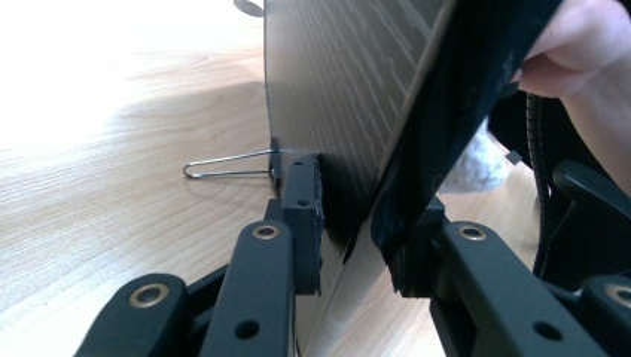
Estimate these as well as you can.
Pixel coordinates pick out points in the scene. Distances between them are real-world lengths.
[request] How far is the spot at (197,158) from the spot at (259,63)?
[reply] 182 millimeters
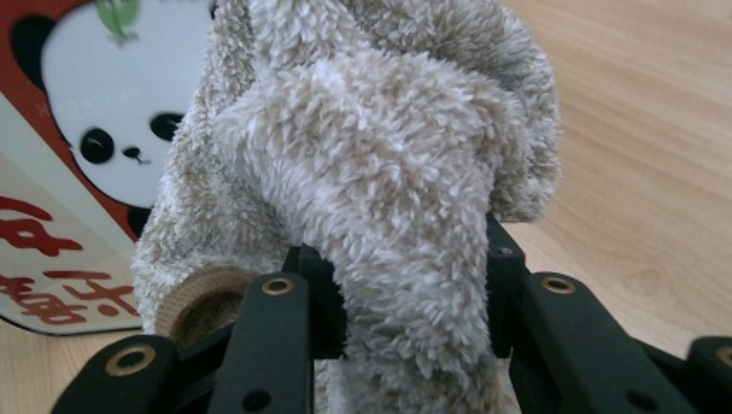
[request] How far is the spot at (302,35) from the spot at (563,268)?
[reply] 163 millimeters
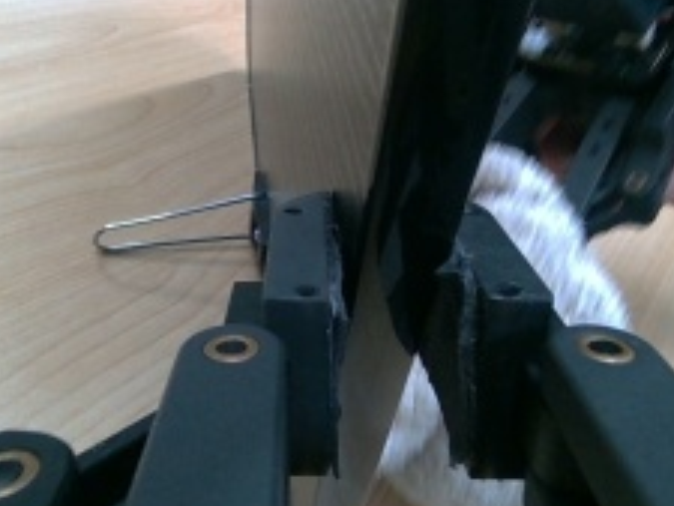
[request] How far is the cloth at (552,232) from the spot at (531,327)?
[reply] 88 millimeters
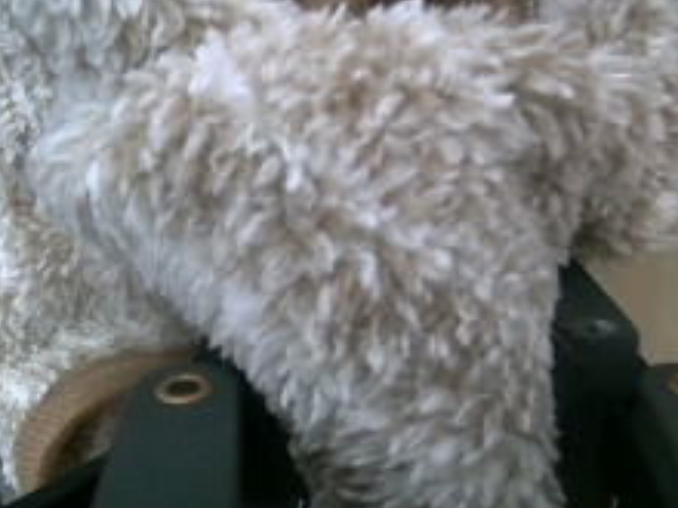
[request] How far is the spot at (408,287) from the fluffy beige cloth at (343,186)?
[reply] 13 millimeters
